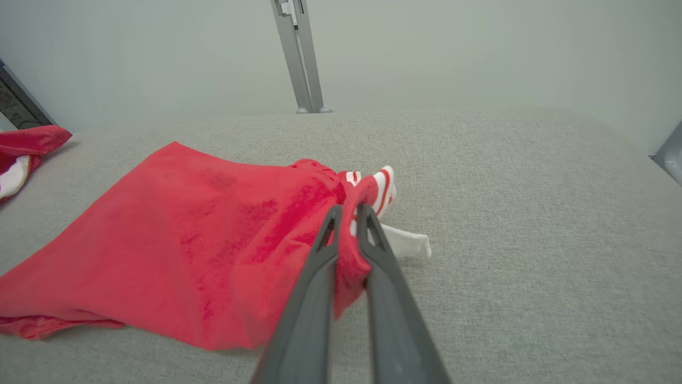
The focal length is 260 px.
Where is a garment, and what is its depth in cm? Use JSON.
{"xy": [176, 260], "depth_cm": 19.3}
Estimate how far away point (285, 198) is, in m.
0.182
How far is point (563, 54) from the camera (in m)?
0.557
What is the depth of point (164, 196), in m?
0.214
